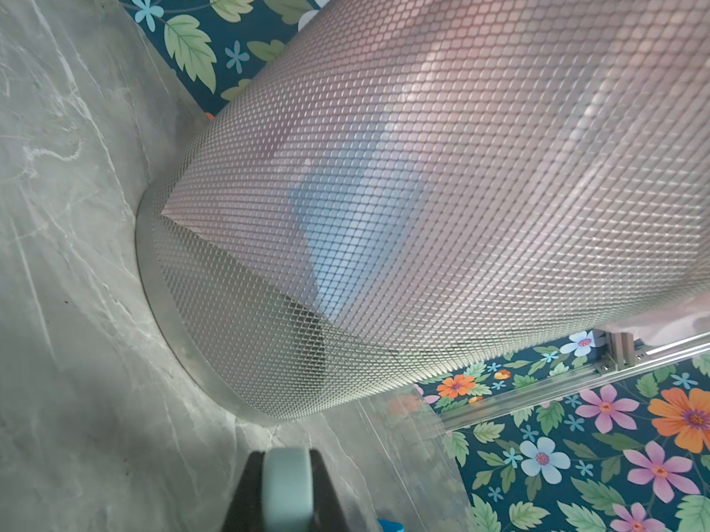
**Of the spot at (465, 251) and the spot at (663, 41), which lies nearer to the camera?**
the spot at (663, 41)

**Can you tell how far the spot at (376, 21) is from the camera? A rough figure will do. Don't use digits.**
fifteen centimetres

**So is the spot at (496, 379) further from the camera than 160 centimetres, would you say? True or false?**
false

**Measure how far the spot at (620, 255) and the spot at (376, 21) are from each other. A rough figure will do. Don't use digits.**
thirteen centimetres

**Give me the range from the camera to the spot at (114, 277). A rough figure will do. Don't use digits.**
sixteen centimetres

**is the spot at (406, 79) further away than 6.6 centimetres from cam
True or false?**
true

**Give me the depth of the spot at (620, 255). A rough figure will do. Don't use digits.**
fifteen centimetres

**In the actual world, the spot at (406, 79) is how far from the spot at (496, 379)? A rough figure will do. Don't use digits.**
eighty-five centimetres

